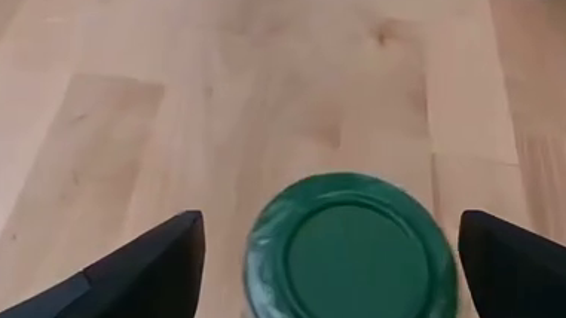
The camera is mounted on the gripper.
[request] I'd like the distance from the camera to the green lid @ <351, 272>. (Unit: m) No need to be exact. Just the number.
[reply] 0.09
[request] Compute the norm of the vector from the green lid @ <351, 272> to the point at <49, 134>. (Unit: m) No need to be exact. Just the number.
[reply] 0.19
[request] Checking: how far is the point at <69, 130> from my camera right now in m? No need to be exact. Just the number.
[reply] 0.23
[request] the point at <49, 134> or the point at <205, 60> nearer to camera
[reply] point at <49, 134>
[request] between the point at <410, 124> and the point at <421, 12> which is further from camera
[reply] point at <421, 12>
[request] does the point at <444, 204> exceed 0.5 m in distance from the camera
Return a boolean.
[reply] False
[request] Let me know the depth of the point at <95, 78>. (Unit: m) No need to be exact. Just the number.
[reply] 0.25
